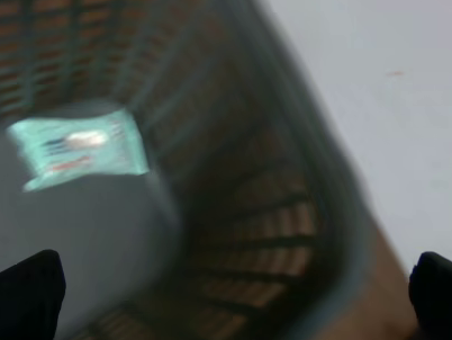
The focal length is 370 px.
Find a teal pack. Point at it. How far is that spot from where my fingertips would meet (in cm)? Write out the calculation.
Where the fingertips would meet: pixel (231, 273), depth ≈ 9.5 cm
Teal pack: pixel (71, 149), depth ≈ 39.7 cm
Ahead = object depth - fingertip depth = 39.7 - 9.5 = 30.2 cm
Right of the fingertips ≈ -17.8 cm
Down from the fingertips ≈ -2.8 cm
Straight-line distance = √(ahead² + right² + down²) = √(30.2² + (-17.8)² + (-2.8)²) = 35.2 cm
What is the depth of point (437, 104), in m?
0.495
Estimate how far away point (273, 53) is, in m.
0.277
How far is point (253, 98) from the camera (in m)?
0.307
